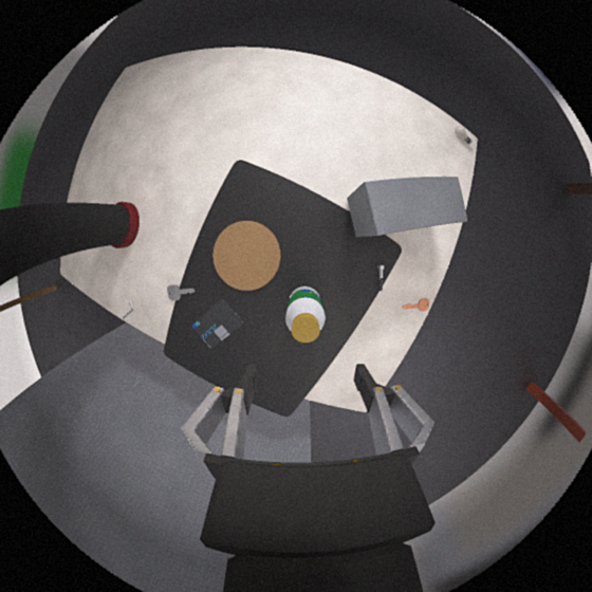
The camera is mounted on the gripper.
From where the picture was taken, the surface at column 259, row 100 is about 23cm away.
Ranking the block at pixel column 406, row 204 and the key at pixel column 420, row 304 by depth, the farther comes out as the key.
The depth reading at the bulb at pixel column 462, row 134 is 21cm.
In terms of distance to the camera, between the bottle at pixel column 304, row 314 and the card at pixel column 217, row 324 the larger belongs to the card.
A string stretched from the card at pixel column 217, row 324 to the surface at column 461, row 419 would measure 223cm.
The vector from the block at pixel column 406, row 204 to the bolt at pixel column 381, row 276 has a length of 13cm.
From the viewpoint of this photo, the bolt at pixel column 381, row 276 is 29cm away.
